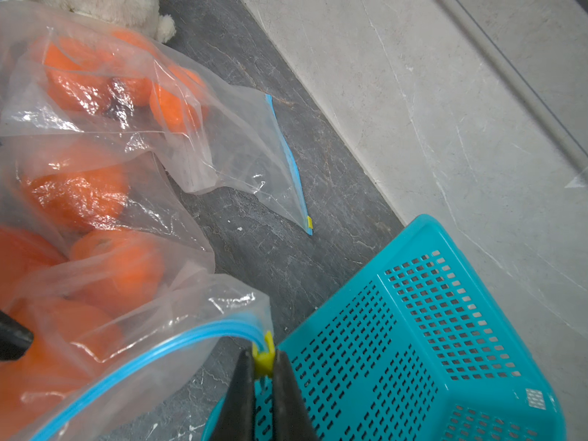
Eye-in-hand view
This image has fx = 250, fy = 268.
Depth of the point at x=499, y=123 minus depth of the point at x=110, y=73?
156 mm.

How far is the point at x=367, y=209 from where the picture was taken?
449 mm.

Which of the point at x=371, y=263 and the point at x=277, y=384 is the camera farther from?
The point at x=371, y=263.

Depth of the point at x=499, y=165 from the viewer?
392 mm.

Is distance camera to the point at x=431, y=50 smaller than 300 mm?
Nope.

